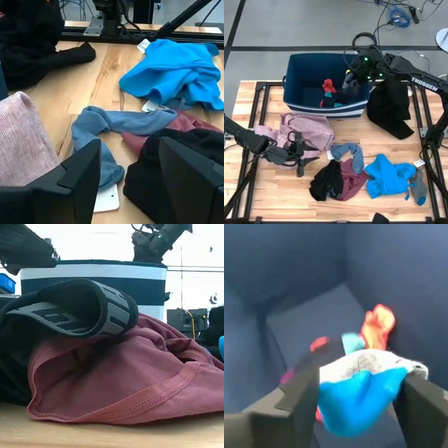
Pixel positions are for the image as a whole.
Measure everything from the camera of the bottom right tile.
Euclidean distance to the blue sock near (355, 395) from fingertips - 0.9 inches.
